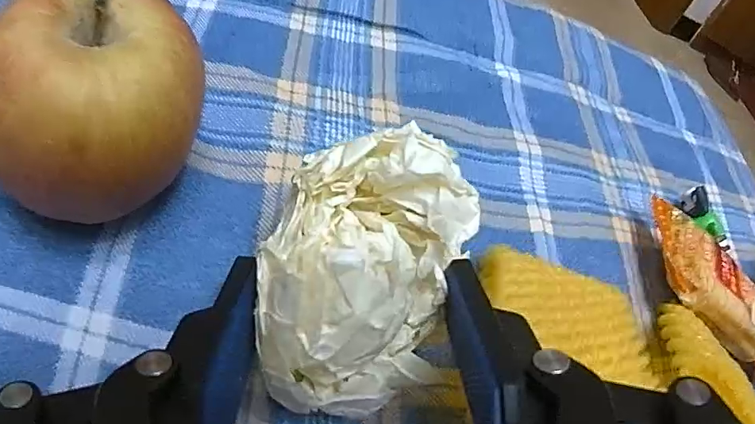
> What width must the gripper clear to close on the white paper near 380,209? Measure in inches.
Approx. 1.6 inches
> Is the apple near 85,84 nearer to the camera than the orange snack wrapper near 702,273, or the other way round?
The apple
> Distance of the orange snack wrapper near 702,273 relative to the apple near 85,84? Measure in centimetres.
Approx. 22.6 centimetres
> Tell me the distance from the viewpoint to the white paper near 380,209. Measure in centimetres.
Approx. 10.9 centimetres
